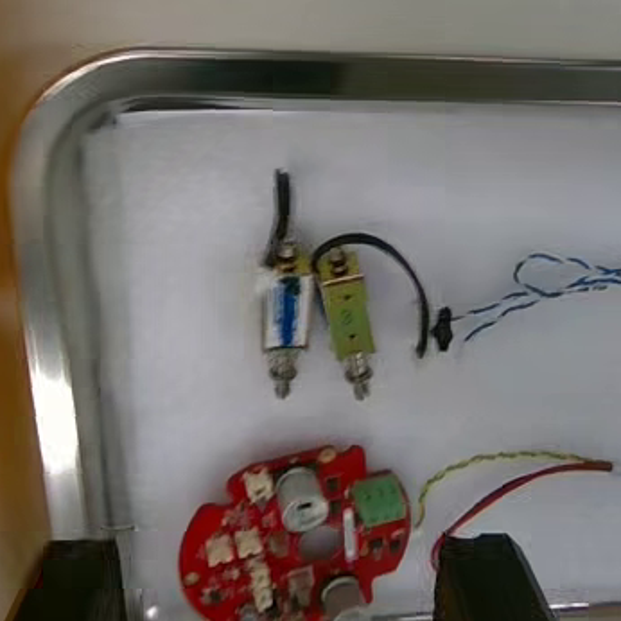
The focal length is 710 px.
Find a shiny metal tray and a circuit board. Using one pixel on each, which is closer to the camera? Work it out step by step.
Shiny metal tray: at (58, 298), depth ≈ 19.8 cm
Circuit board: at (288, 550), depth ≈ 26.4 cm
Compare the depths: 19.8 < 26.4
Closer to the camera: shiny metal tray
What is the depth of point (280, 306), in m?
0.22
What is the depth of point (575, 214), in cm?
23.2
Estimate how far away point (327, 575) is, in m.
0.28
